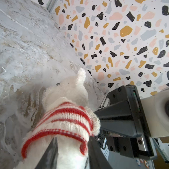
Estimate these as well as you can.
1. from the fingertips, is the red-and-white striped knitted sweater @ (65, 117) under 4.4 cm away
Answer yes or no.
Yes.
